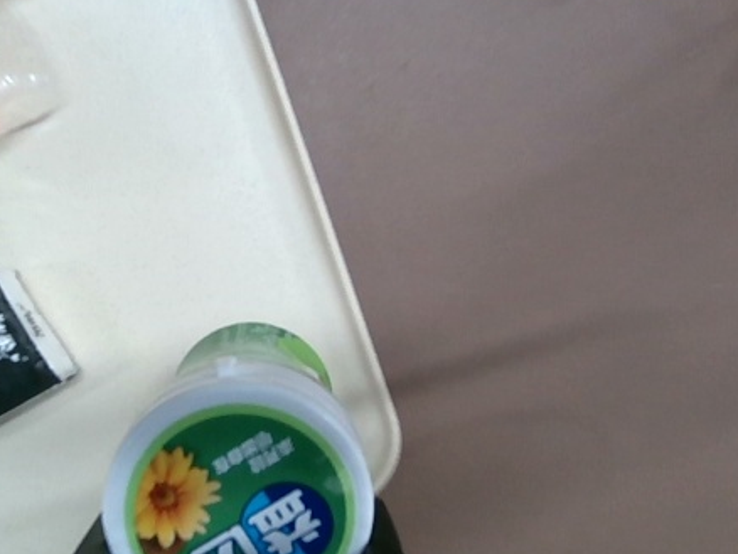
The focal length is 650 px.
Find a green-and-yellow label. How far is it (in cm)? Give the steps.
Pixel: (240, 502)
Edge pixels: (127, 512), (354, 512)
Size in the image = 354 - 127 = 227 px
Actual size ~ 4.6 cm
Depth = focal length * actual size / size in the image = 650 * 4.6 / 227 = 13.2 cm
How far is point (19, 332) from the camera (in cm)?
26.3
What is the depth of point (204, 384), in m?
0.131
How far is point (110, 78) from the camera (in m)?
0.278
